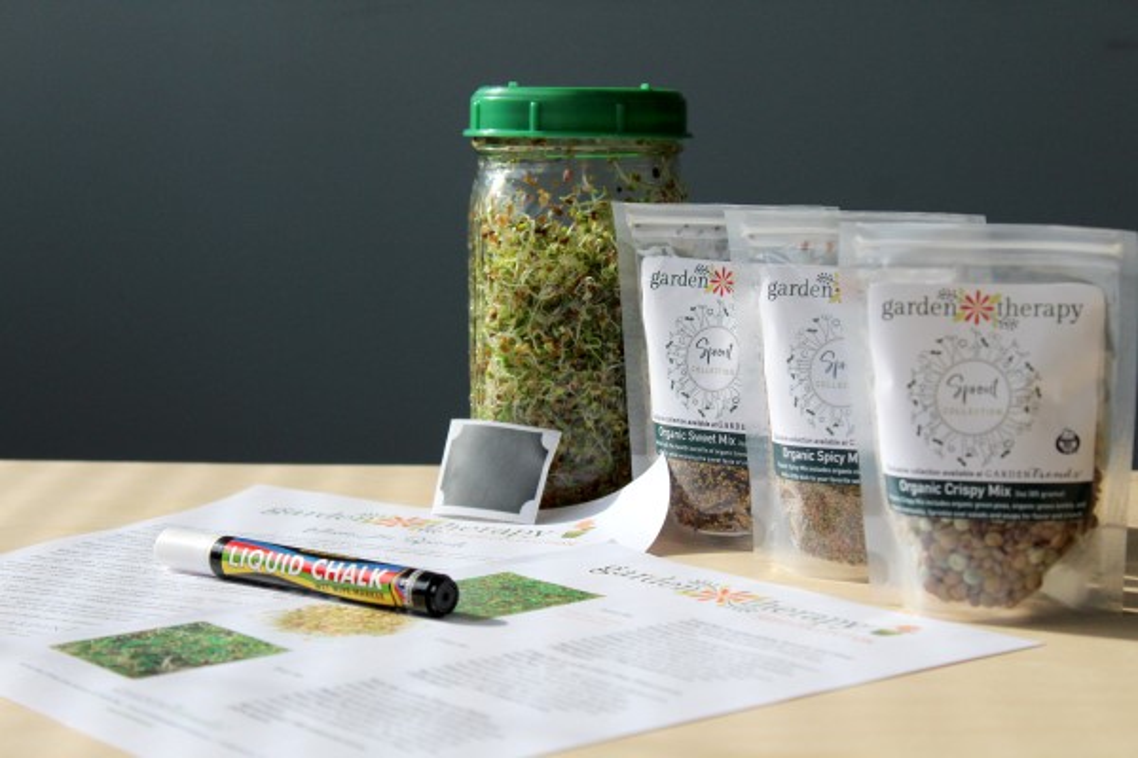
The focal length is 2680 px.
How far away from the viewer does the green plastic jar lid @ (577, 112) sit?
roughly 1.147m
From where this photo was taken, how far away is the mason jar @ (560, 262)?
roughly 1.157m
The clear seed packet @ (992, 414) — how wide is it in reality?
roughly 0.099m
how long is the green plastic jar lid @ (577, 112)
roughly 0.092m
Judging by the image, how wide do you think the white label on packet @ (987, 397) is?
roughly 0.086m
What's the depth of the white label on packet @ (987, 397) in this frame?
roughly 0.950m
